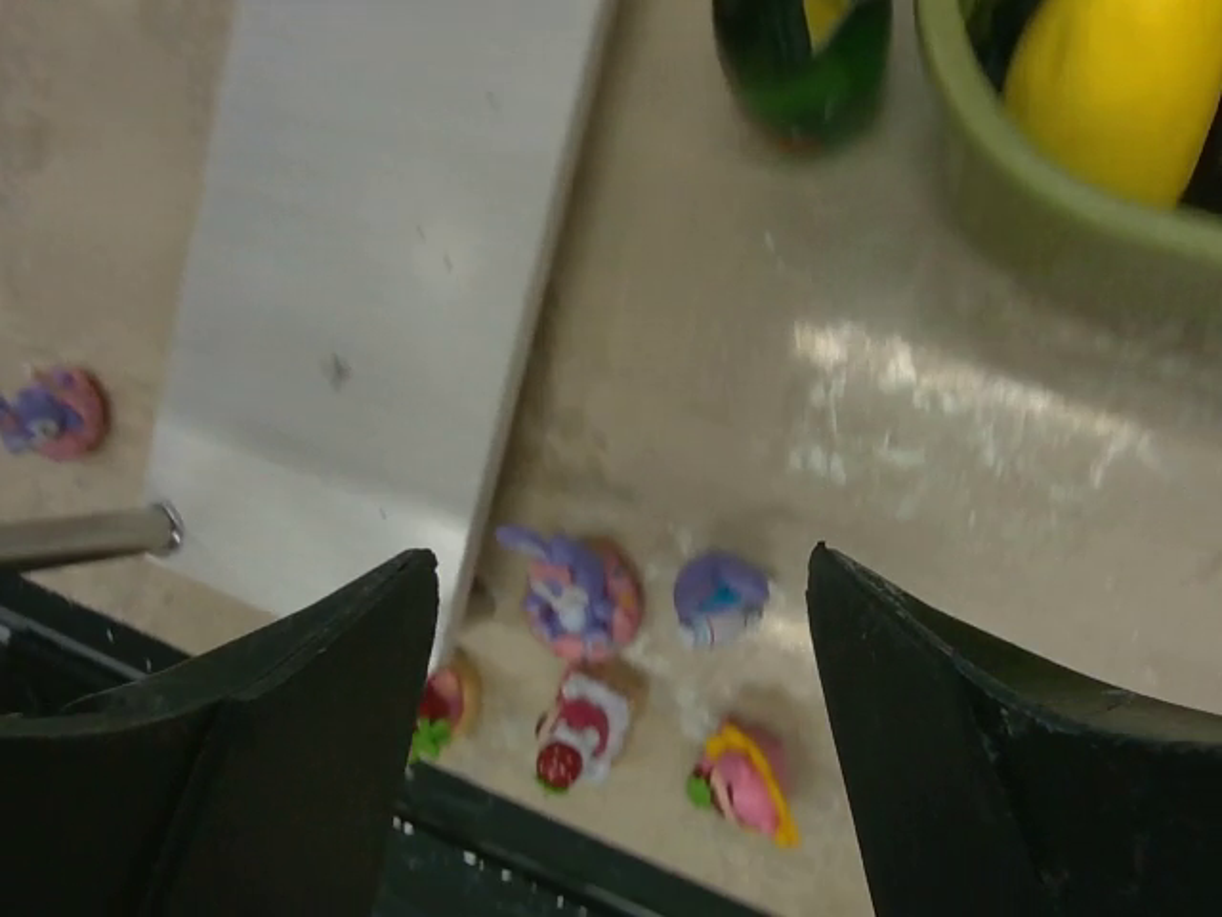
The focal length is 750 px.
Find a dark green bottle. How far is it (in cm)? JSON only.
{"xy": [804, 62], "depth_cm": 26.5}
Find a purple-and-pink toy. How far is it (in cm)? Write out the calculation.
Position in the image: (583, 606)
Opposite edges: (524, 604), (627, 564)
Apparent size = sqrt((627 - 524)**2 + (604 - 564)**2) = 110 px
Real size ~ 5.5 cm
Distance from the camera = focal length * real size / apparent size = 750 * 5.5 / 110 = 37.5 cm
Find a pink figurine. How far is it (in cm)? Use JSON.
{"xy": [739, 778], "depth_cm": 32.6}
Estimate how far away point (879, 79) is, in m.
0.30
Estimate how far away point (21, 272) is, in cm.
51.5
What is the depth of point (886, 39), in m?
0.28
